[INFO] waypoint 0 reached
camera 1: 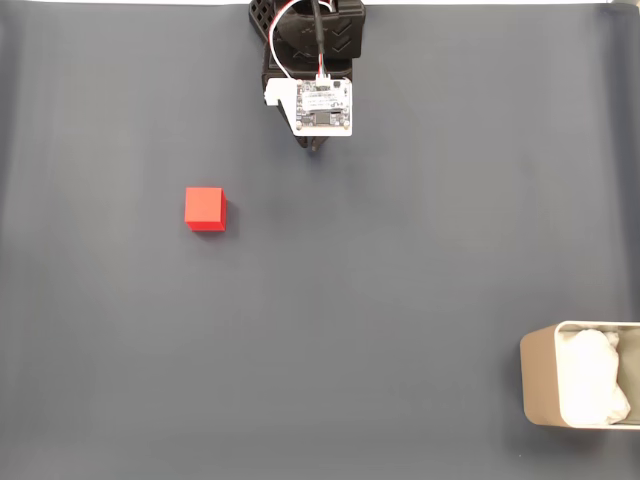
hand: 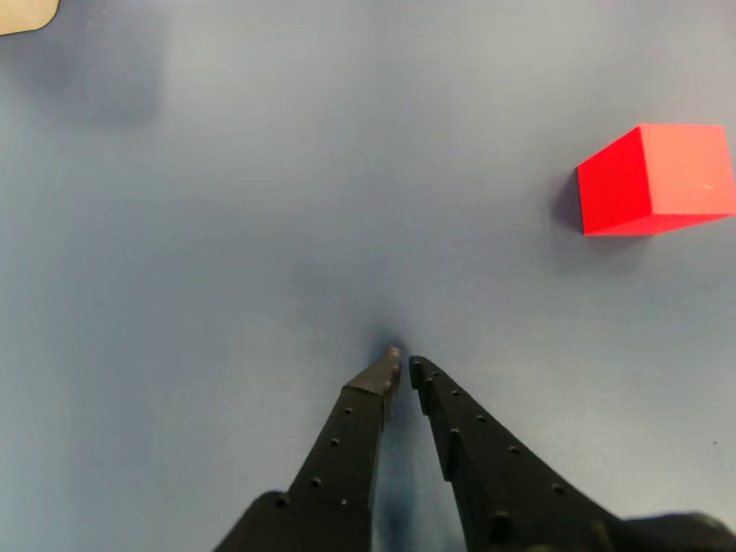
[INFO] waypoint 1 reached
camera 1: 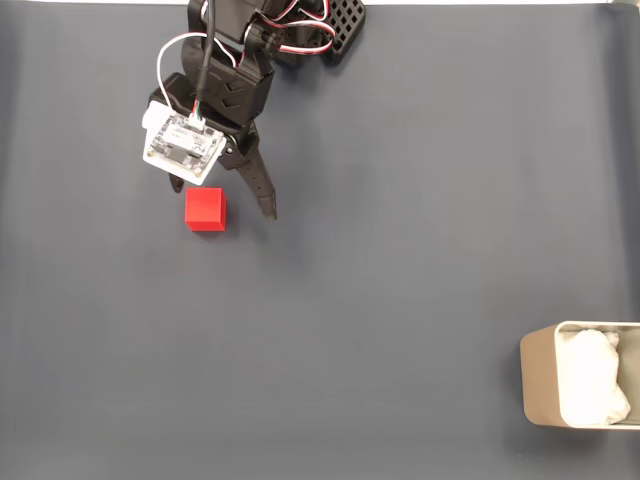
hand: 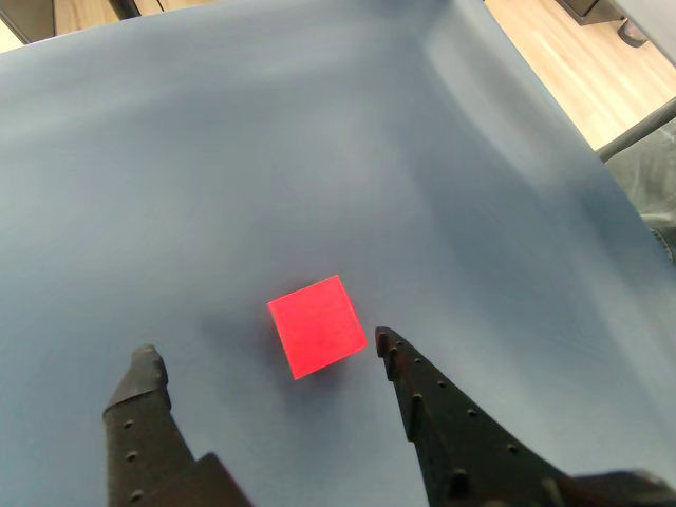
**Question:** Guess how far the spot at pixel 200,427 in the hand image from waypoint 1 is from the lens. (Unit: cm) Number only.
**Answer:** 17

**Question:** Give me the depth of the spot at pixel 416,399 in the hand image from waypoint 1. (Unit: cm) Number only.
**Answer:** 10

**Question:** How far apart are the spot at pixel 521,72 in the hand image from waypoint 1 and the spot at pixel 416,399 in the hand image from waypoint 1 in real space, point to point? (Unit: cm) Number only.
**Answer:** 24

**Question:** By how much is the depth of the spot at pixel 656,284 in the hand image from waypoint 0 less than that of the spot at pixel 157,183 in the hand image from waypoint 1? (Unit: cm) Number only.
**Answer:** 6

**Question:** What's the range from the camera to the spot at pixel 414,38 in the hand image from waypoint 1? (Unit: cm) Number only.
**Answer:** 25

